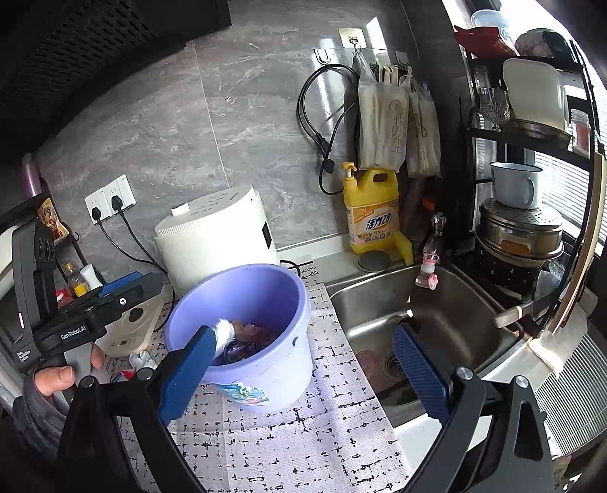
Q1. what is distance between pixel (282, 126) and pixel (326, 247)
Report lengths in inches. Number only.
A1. 13.5

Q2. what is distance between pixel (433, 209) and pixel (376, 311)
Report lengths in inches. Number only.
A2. 12.4

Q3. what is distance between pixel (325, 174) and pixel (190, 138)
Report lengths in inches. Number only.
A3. 13.6

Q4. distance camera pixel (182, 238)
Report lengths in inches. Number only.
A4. 13.2

